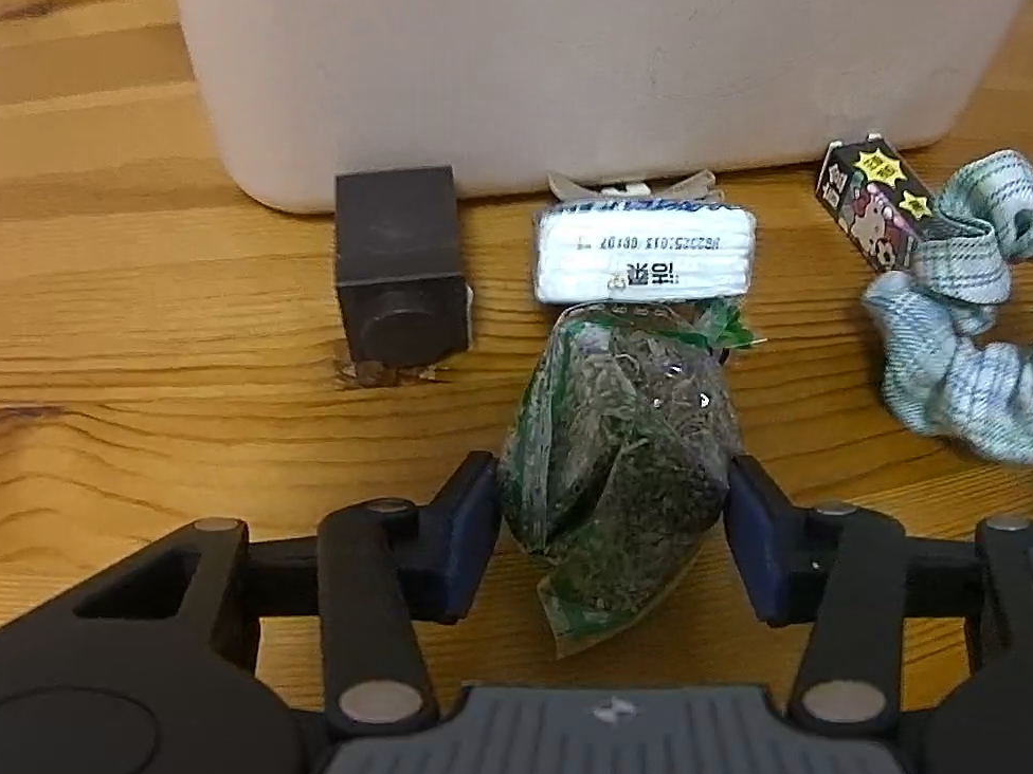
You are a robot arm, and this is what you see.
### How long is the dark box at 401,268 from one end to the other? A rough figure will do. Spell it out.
Fifty-three millimetres.

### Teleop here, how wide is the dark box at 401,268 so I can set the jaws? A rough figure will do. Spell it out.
Thirty-two millimetres.

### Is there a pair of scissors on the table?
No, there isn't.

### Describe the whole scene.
A dark gripper is holding a clear and green plastic packet with dry, greyish contents over a wooden surface. Behind it are a black block, a white packet with printed text, a small cartoon box and a crumpled piece of checked cloth. A pale plastic container stands at the back.

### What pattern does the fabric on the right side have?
It has a plaid check pattern.

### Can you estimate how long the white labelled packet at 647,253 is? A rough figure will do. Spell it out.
Forty-five millimetres.

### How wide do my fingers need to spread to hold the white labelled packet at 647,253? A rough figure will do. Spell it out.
Twenty-one millimetres.

